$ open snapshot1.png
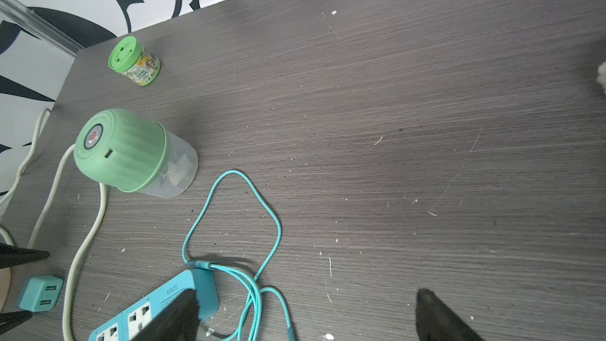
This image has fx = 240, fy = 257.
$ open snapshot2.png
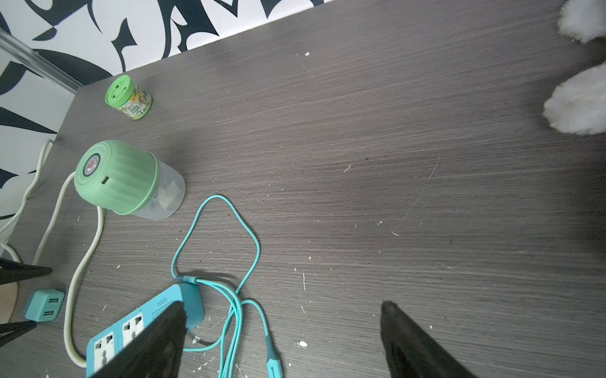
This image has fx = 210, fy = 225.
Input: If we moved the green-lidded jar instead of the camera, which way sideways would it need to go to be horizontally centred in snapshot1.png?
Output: right
